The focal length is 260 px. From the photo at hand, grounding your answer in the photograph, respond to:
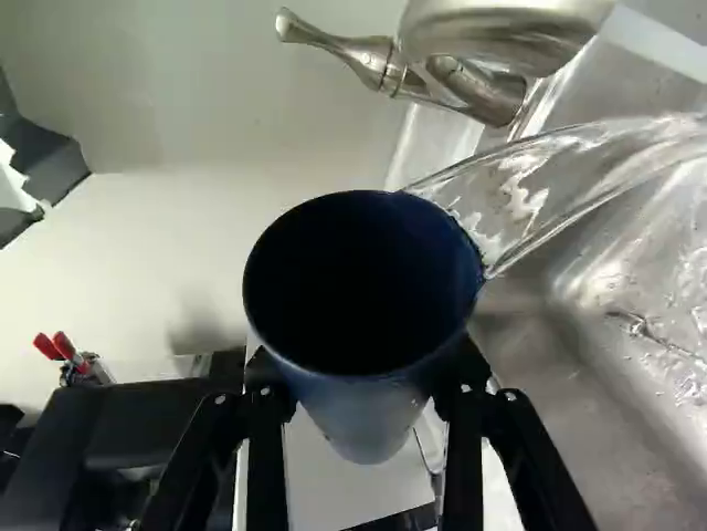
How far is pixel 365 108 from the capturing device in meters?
0.381

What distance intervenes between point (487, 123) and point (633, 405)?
407mm

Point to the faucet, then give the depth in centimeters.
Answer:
[503, 32], 10.6 centimeters

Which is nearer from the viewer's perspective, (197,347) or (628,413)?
(628,413)

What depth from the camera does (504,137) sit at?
0.320m

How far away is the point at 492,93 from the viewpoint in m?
0.275

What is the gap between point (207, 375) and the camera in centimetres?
50.5

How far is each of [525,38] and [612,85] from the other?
0.274 metres

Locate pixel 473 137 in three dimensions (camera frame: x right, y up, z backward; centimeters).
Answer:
(16.3, 20.4, -38.8)

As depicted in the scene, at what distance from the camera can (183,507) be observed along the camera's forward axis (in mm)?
81

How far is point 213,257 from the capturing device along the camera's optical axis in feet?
1.623

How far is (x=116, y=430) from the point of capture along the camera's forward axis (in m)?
0.418

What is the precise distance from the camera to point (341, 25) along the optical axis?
1.031 ft

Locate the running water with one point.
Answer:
(503, 204)

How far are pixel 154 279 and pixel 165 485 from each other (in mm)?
531

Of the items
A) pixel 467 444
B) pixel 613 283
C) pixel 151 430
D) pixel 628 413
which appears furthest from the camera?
pixel 151 430

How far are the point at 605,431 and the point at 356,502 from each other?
0.341 metres

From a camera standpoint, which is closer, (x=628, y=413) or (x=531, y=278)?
(x=628, y=413)

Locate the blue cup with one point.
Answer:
(365, 412)

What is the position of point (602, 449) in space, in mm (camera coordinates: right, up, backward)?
(274, -198, -293)
